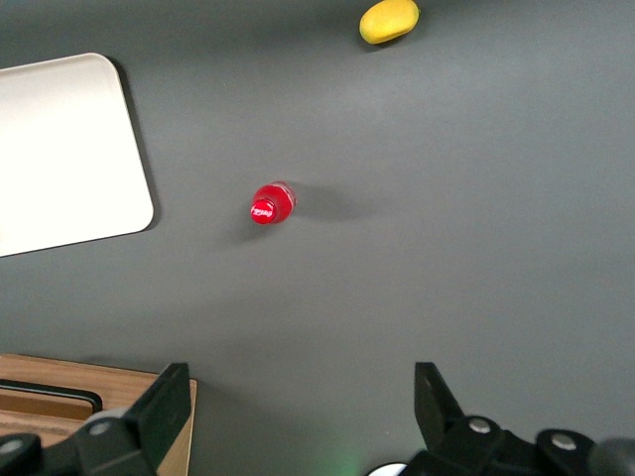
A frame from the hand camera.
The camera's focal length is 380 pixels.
From the viewpoint of this photo, the tray at (70, 149) is 57 cm away.
Of the point at (419, 402) and the point at (604, 319), nearest the camera position is the point at (419, 402).
The point at (215, 88) appears at a camera distance of 56 cm.
